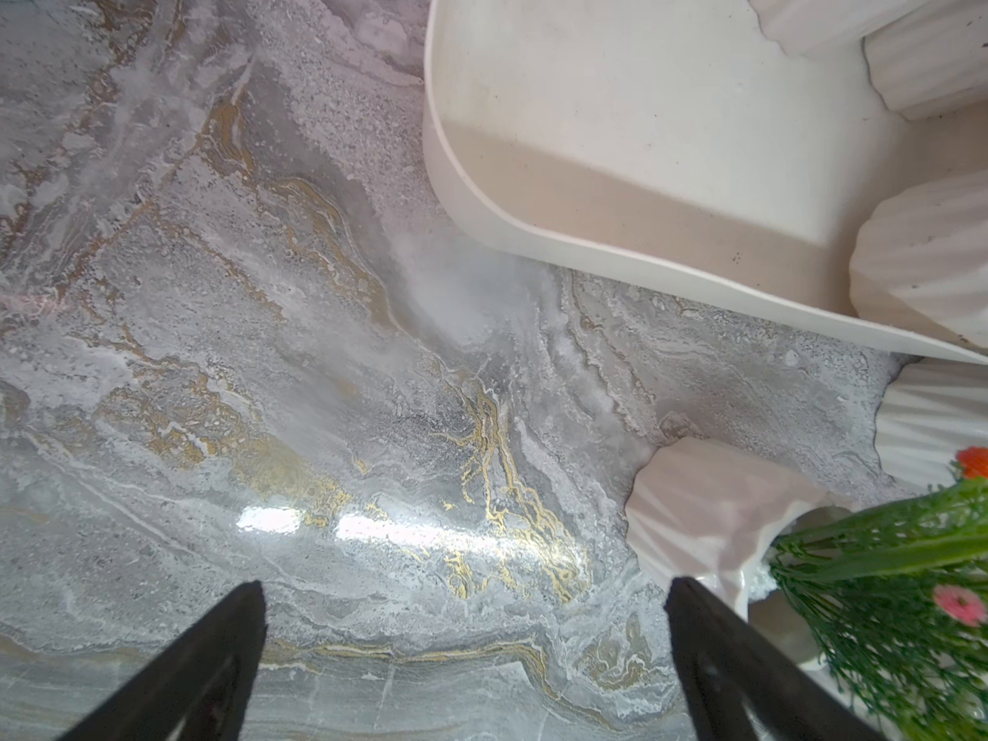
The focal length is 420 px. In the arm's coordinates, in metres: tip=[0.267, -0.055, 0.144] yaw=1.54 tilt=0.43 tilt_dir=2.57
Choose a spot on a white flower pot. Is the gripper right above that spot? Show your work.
White flower pot: pixel (961, 52)
Going straight down, the gripper lands at: (412, 438)
Gap right in the image ≈ 0.288 m
Gap up in the image ≈ 0.189 m
Image right, in the arm's axes = (cos(yaw), sin(yaw)) = (cos(1.54), sin(1.54)) = (0.031, 1.000)
Image up, in the arm's axes = (-sin(yaw), cos(yaw)) = (-1.000, 0.031)
Move = gap right × image right + gap up × image up = 0.288 × (0.031, 1.000) + 0.189 × (-1.000, 0.031) = (-0.180, 0.294) m
New position = tip + move = (0.267, -0.055) + (-0.180, 0.294) = (0.087, 0.239) m
Length of the move = √((-0.180)² + 0.294²) = 0.345 m
Lined up (within 0.02 m)? 0.345 ≥ 0.02, so no
